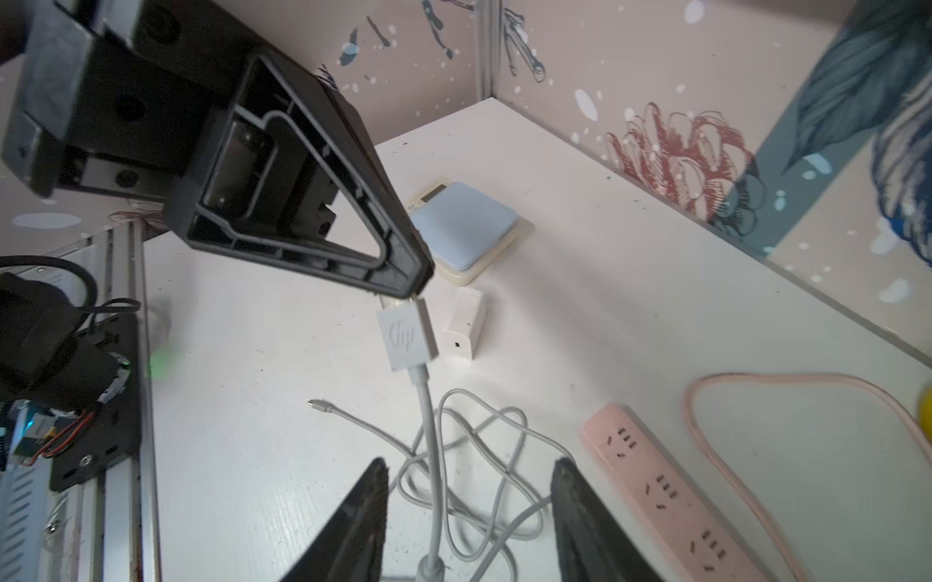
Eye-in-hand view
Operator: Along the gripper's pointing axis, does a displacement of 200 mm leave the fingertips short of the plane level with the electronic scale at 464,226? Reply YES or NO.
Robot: YES.
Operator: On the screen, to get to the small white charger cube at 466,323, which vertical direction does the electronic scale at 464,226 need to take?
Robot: Down.
